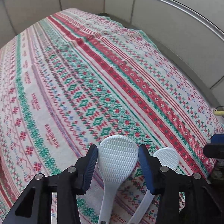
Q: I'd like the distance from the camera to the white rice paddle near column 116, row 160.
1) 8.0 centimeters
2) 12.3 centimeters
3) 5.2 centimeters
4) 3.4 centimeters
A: 2
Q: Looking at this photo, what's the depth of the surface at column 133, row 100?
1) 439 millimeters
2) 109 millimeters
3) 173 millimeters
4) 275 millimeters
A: 3
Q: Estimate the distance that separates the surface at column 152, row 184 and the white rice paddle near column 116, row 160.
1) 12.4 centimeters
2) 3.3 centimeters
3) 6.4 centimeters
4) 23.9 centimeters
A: 3
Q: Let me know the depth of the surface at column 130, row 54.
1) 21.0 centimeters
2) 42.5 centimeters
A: 1
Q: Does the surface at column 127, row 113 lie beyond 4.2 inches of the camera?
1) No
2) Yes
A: 2
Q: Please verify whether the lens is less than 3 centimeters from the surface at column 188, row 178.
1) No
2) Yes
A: 1
